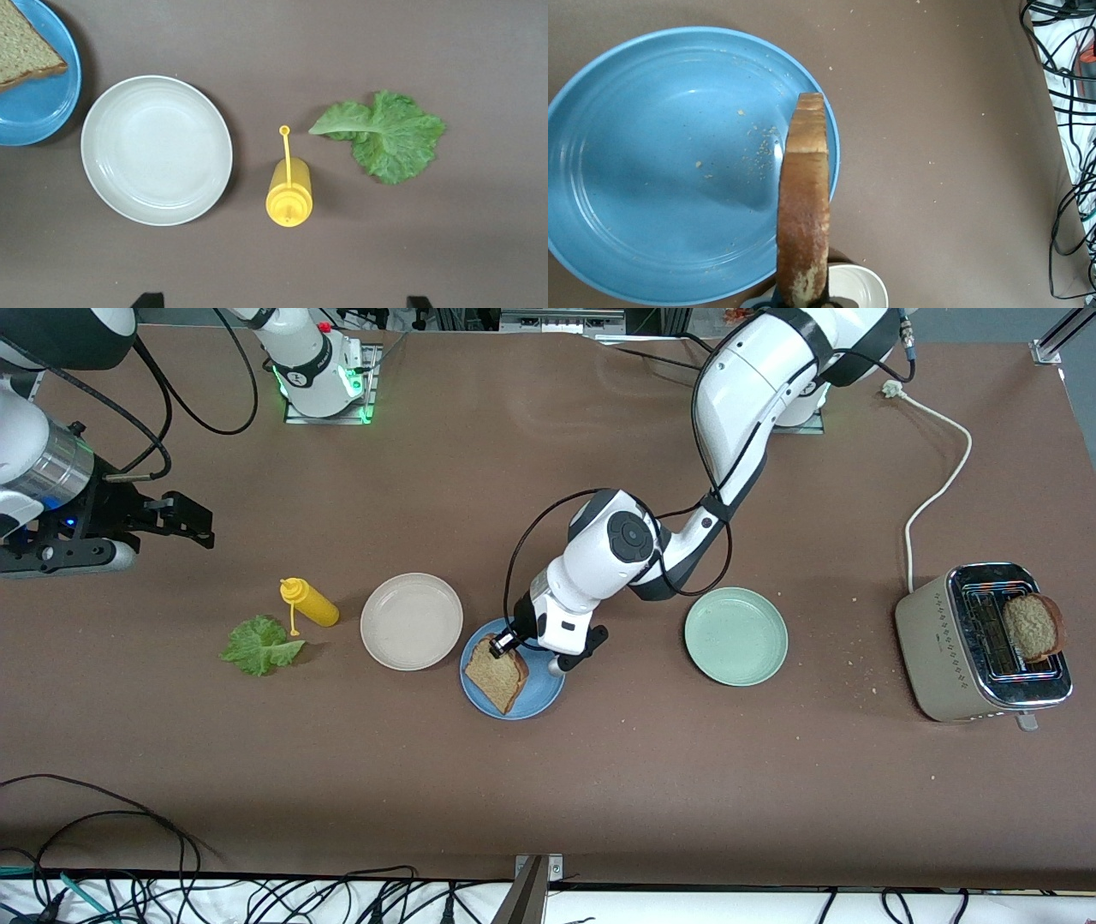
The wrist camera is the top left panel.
**Question:** If I wanted my jaws lined up with the yellow squeeze bottle at (x=288, y=192), how far would I slide sideways?
**Answer:** 0.015m to the left

**Question:** Could you tell me the side and height adjustment to line the gripper up with the lettuce leaf at (x=387, y=134)?
**Answer:** 0.106m to the right, 0.043m up

**Question:** Where's the beige plate at (x=156, y=149) relative to you, gripper frame, all three ways?
**Answer:** 0.200m to the left, 0.022m up, 0.394m forward

**Question:** Along the gripper's forward direction, how far do the fingertips have left to the lettuce leaf at (x=387, y=134)?
**Answer:** ~0.373m

**Question:** From the fingertips, how far forward (along the gripper axis) is the yellow squeeze bottle at (x=288, y=192)?
**Answer:** ~0.250m

